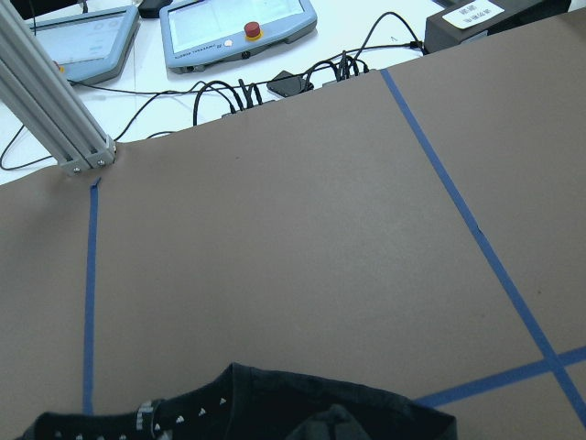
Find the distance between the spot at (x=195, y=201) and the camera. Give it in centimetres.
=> 49.8 cm
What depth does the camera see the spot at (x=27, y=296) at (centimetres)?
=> 46.2 cm
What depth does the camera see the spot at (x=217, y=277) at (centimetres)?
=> 43.7 cm
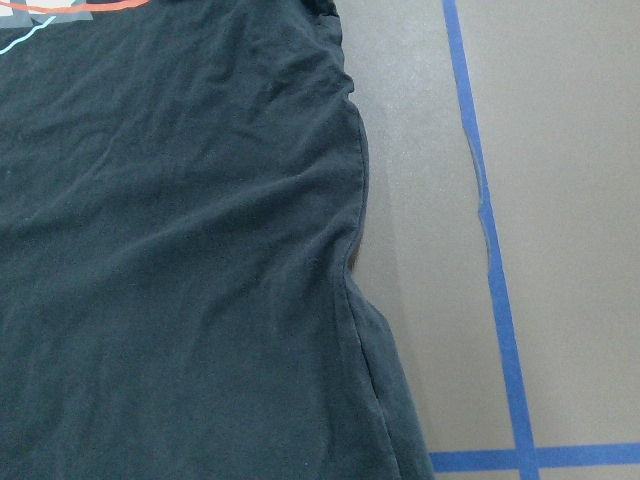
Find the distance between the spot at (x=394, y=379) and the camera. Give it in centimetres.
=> 25.1 cm
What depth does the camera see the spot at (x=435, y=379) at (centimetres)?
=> 26.0 cm
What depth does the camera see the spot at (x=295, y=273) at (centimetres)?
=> 27.8 cm
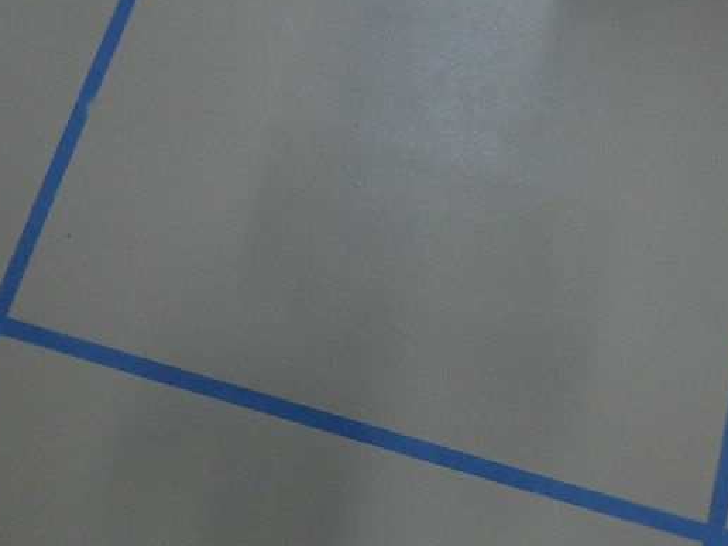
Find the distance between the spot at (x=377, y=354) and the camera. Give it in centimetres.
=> 35.8 cm
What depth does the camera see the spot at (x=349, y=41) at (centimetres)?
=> 38.7 cm
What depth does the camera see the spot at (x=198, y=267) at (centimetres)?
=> 36.4 cm
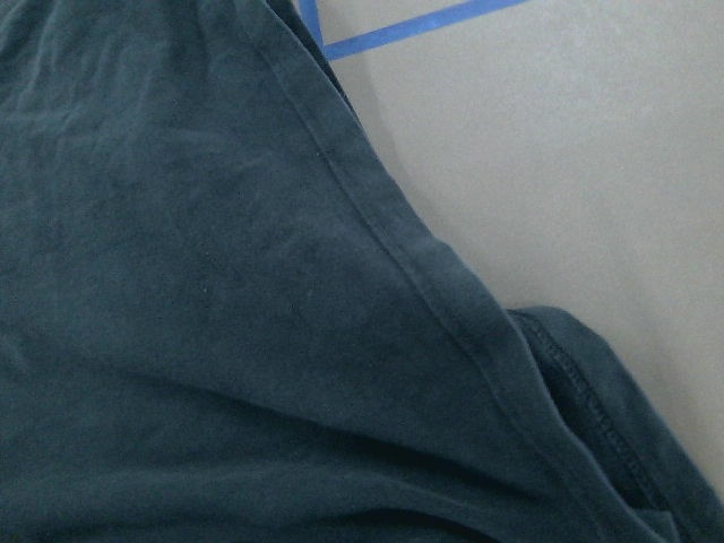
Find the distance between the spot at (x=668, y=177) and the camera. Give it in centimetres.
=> 20.6 cm
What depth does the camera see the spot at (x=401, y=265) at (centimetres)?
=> 20.9 cm
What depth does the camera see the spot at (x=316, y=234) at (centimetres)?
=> 22.2 cm
